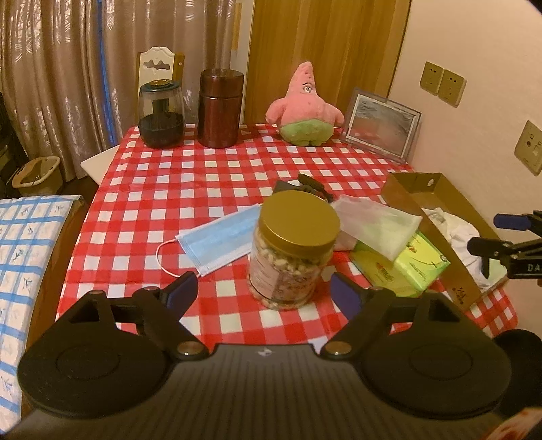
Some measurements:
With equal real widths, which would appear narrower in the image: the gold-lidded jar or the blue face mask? The blue face mask.
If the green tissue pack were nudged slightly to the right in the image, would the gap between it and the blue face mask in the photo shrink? No.
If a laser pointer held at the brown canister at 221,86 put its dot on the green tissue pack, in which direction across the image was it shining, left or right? Right.
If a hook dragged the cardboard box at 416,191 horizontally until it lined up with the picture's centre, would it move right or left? Left.
